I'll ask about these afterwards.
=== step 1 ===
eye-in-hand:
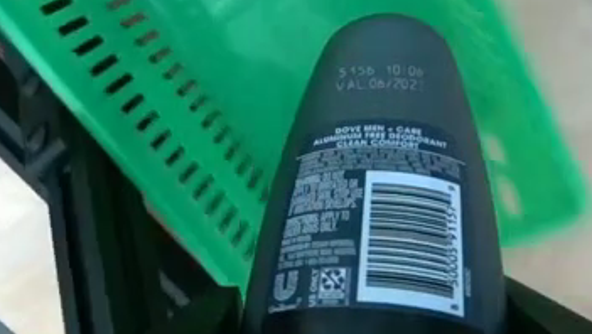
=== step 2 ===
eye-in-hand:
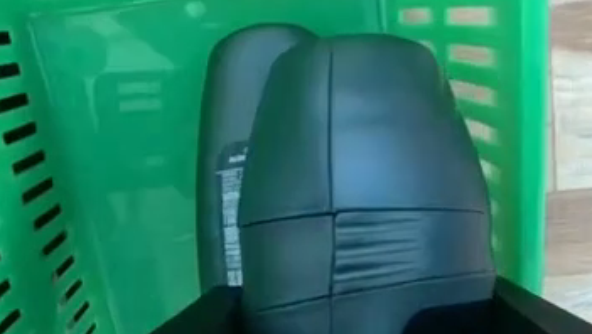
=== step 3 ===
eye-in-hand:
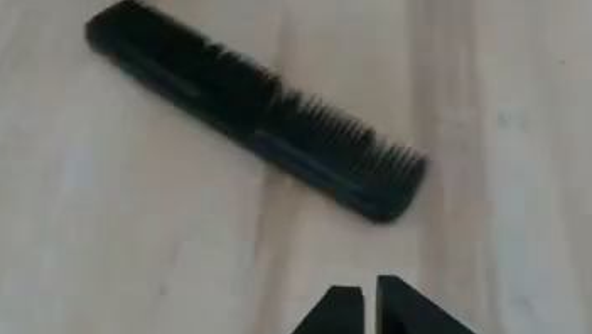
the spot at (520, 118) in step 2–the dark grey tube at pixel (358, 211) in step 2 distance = 1.4 inches.
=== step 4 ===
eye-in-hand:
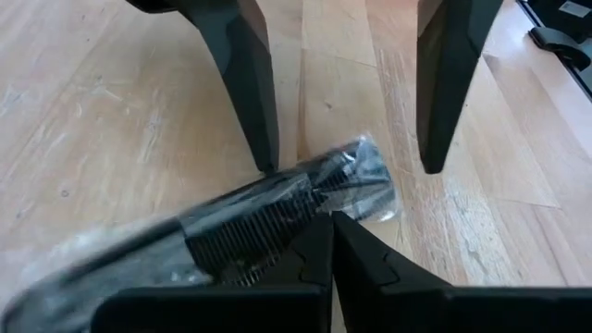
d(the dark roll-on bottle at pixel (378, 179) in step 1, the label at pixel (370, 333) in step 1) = 0.9 inches.
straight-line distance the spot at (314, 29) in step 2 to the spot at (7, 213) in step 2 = 3.6 inches.
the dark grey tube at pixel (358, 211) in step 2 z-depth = 3.2 inches.
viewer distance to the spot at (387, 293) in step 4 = 2.2 inches.
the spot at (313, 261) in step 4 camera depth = 2.7 inches.
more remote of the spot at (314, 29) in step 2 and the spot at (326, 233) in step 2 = The spot at (314, 29) in step 2.
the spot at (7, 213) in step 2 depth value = 5.4 inches.
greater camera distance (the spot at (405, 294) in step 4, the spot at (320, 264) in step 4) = The spot at (320, 264) in step 4.
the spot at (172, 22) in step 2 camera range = 6.0 inches.
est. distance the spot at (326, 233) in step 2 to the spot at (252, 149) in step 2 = 0.9 inches.
